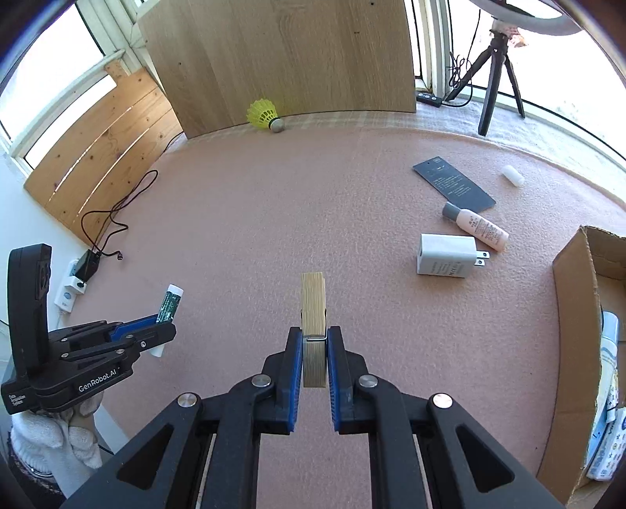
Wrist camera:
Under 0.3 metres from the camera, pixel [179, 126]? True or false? False
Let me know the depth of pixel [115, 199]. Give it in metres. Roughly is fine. 0.43
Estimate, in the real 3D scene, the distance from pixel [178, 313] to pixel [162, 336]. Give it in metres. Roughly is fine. 0.08
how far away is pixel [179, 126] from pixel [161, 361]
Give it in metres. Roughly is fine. 0.67
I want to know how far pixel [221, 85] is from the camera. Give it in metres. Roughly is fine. 0.36
